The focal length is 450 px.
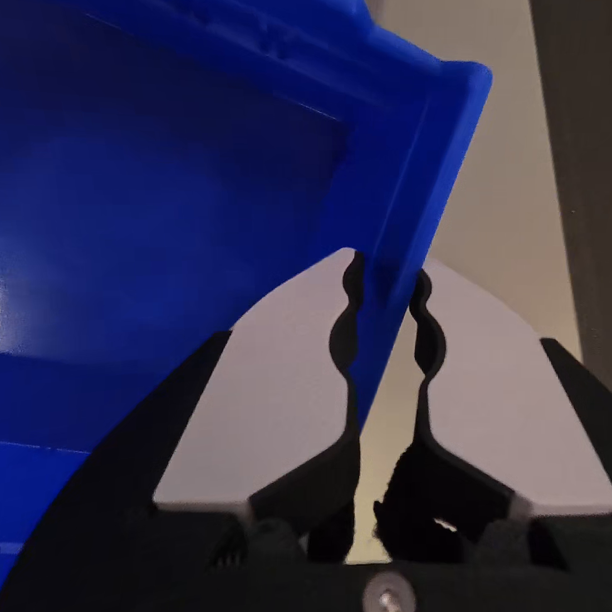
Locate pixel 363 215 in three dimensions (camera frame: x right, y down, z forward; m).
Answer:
(0.022, -0.033, 0.158)

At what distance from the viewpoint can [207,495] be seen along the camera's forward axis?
0.069 metres

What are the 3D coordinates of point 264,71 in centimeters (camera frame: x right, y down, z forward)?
(-1.3, -8.7, 16.6)

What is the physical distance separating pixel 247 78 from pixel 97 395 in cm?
15.5

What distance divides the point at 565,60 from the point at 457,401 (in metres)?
0.203

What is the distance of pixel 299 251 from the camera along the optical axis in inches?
8.36

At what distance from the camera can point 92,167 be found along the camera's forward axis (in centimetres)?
19.4

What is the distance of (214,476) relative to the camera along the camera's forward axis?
0.071 m

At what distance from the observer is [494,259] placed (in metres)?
0.223

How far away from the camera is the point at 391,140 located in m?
0.149

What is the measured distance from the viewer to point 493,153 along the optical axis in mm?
204

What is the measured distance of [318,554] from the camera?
0.244 meters

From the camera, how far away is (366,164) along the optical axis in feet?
0.545

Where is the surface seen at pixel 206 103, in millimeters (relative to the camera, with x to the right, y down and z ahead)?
(-37, -82, 188)
